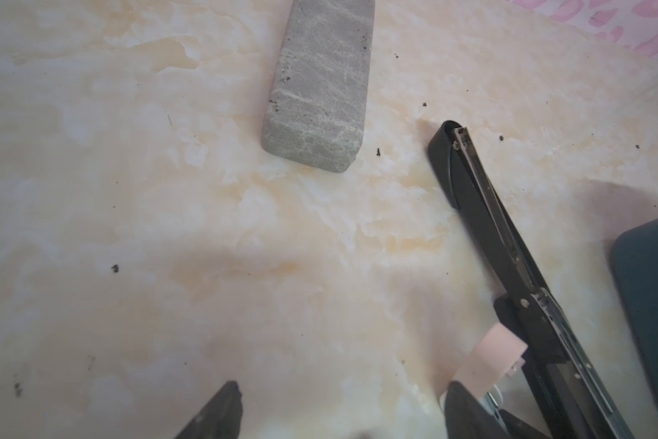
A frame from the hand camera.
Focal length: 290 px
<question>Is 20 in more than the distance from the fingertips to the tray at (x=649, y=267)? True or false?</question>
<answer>true</answer>
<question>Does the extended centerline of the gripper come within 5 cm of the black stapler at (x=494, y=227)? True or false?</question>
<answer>false</answer>
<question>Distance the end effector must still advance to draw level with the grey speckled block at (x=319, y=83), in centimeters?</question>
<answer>15.5</answer>
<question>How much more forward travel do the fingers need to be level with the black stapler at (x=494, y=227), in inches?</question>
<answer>5.1</answer>
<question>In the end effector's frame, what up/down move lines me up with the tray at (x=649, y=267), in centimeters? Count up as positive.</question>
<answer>-4.6</answer>
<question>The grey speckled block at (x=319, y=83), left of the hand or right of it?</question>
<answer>left</answer>
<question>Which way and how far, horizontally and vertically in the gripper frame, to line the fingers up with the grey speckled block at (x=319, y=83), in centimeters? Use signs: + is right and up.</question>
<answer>(-1.2, 8.7)</answer>
